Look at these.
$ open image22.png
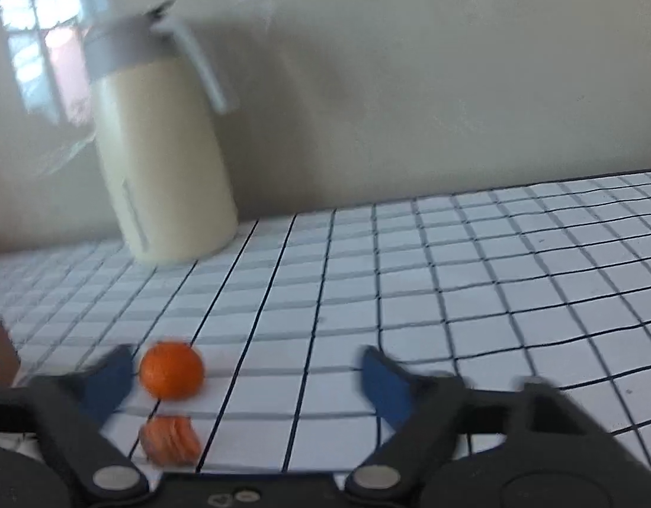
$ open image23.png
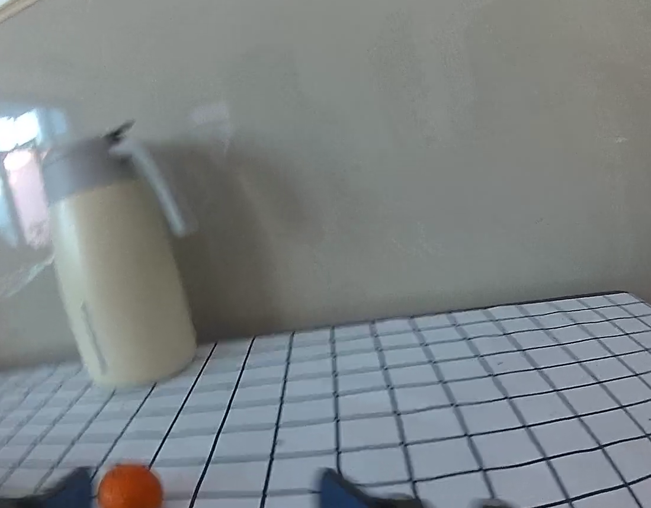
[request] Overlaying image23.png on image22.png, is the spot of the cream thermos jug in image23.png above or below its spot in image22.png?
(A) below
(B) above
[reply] (A)
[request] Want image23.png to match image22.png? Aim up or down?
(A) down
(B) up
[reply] (A)
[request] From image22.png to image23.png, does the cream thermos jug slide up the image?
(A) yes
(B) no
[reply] (B)
